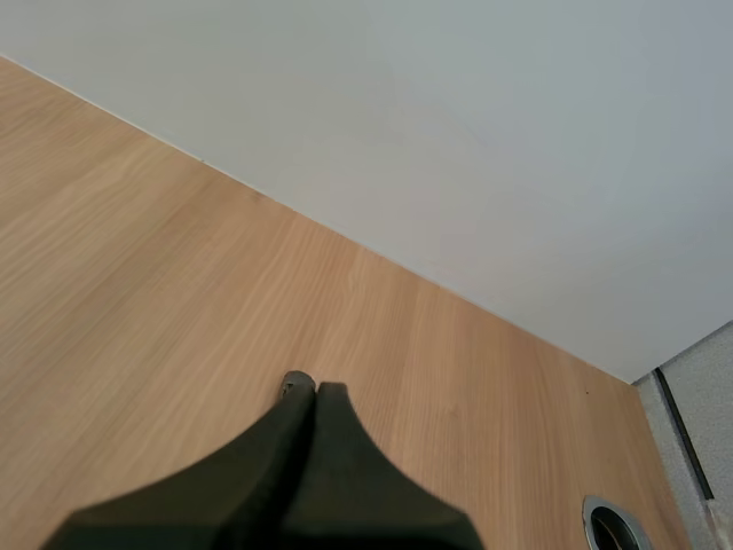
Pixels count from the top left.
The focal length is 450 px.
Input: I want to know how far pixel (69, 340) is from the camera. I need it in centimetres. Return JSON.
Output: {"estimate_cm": 30.9}
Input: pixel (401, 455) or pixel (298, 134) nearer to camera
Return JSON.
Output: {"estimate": "pixel (401, 455)"}
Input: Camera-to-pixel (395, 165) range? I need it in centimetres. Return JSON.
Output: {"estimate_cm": 45.8}
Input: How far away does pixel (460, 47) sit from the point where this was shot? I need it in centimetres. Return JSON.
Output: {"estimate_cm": 37.5}
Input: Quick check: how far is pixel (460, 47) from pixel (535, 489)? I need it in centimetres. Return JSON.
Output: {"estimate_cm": 39.9}
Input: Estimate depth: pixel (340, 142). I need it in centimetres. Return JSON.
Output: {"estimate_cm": 45.3}
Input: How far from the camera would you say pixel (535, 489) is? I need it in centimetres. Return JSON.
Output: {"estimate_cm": 40.4}
